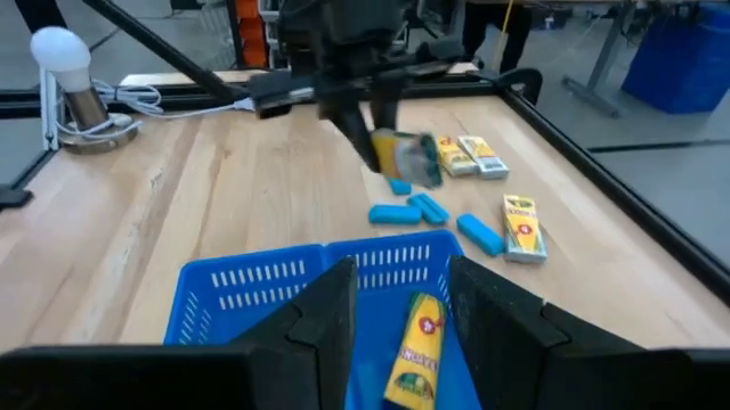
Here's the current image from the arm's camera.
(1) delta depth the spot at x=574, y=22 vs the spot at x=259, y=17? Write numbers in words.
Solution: one hundred ninety-seven centimetres
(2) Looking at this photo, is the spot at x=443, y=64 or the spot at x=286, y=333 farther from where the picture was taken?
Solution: the spot at x=443, y=64
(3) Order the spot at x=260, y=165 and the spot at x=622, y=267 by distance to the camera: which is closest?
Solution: the spot at x=622, y=267
